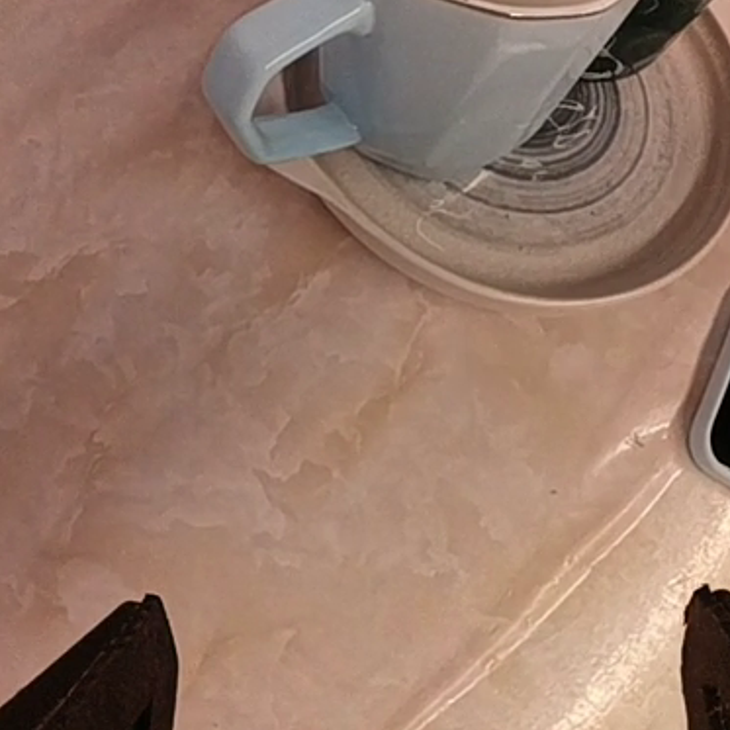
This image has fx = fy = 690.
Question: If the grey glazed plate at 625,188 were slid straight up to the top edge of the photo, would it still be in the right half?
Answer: yes

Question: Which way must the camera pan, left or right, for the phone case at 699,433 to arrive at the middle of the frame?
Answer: right

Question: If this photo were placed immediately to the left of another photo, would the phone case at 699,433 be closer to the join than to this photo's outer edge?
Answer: yes

